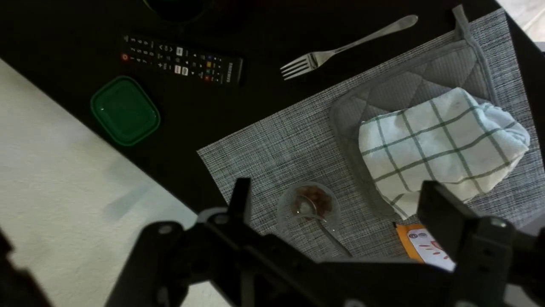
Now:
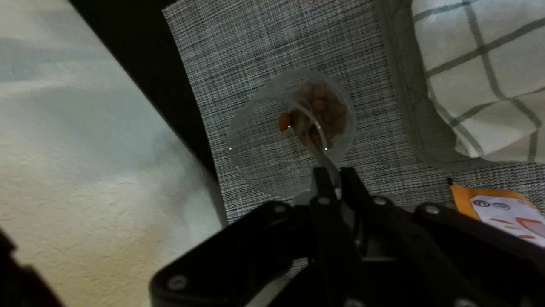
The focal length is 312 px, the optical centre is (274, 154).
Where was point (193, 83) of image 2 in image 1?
[223, 192]
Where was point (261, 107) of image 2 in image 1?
[274, 200]
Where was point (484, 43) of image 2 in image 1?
[398, 168]
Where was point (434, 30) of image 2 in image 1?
[373, 161]
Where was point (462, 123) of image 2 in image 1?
[396, 203]
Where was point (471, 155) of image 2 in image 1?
[403, 218]
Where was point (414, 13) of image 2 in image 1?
[361, 151]
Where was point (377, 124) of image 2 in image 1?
[348, 199]
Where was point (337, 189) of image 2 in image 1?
on the gripper
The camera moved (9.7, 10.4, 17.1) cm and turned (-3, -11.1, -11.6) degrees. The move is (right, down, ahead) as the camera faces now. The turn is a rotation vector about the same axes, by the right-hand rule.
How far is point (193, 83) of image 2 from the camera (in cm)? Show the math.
Same point in image 1: (223, 192)
Lens distortion: small
With the camera's turn undone = (223, 192) rotated by (3, 11.1, 11.6) degrees = (279, 170)
Disparity in y = 170 - 83 = 87 px
Pixels from centre = 170 - 154 = 16 px
Depth = (focal length * move down - pixels from centre * move ahead) / disparity = (312 * 10.4 - 16 * 17.1) / 87 = (3244.8 - 273.6) / 87 = 2971.2 / 87 = 34.2 cm
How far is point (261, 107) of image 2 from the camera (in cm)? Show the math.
Same point in image 1: (274, 200)
Lens distortion: small
With the camera's turn undone = (274, 200) rotated by (3, 11.1, 11.6) degrees = (327, 189)
Disparity in y = 189 - 107 = 82 px
Pixels from centre = 189 - 154 = 35 px
Depth = (focal length * move down - pixels from centre * move ahead) / disparity = (312 * 10.4 - 35 * 17.1) / 82 = (3244.8 - 598.5) / 82 = 2646.3 / 82 = 32.3 cm
